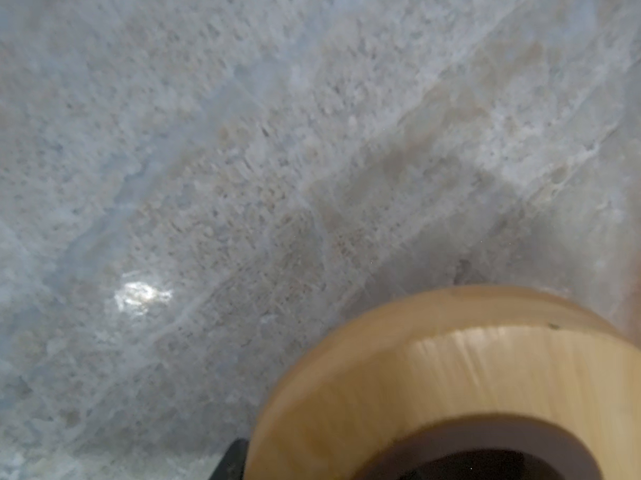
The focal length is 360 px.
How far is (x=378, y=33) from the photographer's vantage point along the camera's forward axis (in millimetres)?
79

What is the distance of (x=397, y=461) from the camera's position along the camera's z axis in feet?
0.22

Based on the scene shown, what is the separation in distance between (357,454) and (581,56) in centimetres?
9.9

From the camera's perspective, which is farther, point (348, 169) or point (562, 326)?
point (348, 169)

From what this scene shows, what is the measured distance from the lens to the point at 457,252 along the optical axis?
94 mm

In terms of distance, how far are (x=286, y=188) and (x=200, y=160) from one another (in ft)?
0.07

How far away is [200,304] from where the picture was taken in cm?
8.8

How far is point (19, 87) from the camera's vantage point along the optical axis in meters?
0.07

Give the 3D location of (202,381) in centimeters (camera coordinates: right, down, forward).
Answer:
(-3.1, 3.5, 9.2)

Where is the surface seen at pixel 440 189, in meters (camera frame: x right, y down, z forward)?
(0.030, -0.012, 0.090)

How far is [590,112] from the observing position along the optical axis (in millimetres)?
90

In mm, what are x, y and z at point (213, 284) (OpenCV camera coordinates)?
(-26, 10, 87)

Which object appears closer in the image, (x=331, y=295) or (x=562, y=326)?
(x=562, y=326)

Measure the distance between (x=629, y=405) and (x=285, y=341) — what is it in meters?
0.07

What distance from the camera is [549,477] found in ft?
0.25

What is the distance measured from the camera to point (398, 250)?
0.09 m

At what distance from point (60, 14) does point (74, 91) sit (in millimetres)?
13

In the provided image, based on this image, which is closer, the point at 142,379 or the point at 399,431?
the point at 399,431

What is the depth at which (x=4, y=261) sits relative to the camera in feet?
0.26

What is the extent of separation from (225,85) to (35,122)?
0.04 metres

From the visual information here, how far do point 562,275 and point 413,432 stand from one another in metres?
0.07
